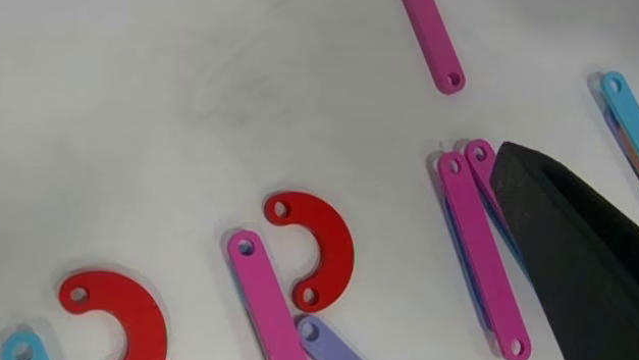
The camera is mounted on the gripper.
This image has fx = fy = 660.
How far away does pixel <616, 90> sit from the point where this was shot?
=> 499 mm
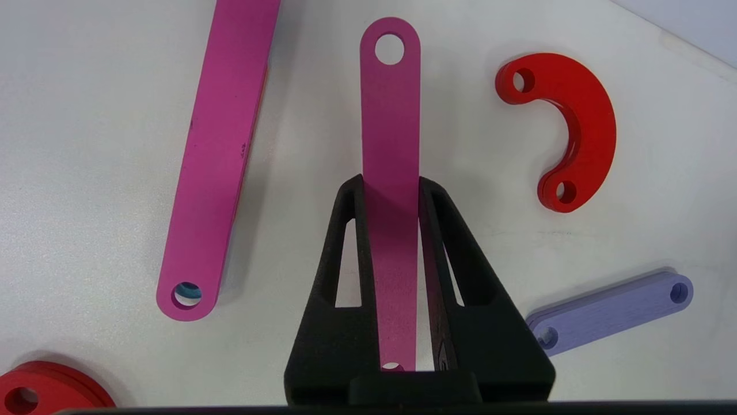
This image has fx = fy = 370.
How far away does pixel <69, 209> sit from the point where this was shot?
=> 129 mm
